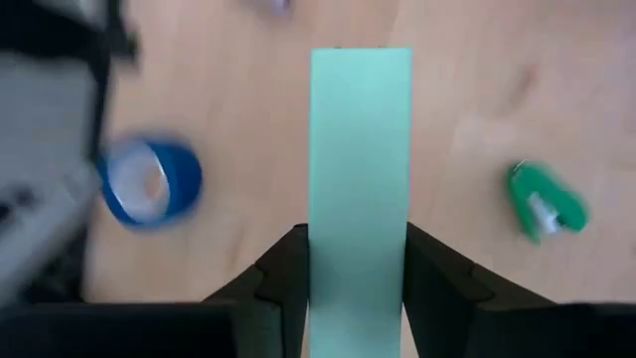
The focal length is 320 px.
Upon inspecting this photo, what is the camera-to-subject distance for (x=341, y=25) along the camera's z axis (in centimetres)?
18.4

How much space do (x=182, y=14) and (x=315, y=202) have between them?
19.4 cm

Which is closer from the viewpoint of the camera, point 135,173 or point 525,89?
point 525,89

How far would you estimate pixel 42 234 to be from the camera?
0.748 ft

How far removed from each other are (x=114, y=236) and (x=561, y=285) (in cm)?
29.3

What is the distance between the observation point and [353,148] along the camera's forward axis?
88 millimetres

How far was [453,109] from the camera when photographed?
0.170 metres

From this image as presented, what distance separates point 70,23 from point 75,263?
186 millimetres

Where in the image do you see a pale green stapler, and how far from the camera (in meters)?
(360,170), 0.088 meters

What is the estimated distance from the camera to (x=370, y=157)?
8.8 cm

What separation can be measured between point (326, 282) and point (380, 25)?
0.483ft

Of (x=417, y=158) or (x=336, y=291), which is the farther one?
(x=417, y=158)

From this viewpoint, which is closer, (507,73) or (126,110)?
(507,73)

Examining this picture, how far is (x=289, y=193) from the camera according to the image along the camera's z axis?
0.201 m

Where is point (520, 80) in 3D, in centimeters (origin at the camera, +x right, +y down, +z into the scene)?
(10.1, -5.1, 16.0)

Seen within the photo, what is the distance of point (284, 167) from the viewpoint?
0.659 feet

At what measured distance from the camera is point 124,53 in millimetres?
227

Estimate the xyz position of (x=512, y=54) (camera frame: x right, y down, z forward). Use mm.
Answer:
(97, -64, 161)
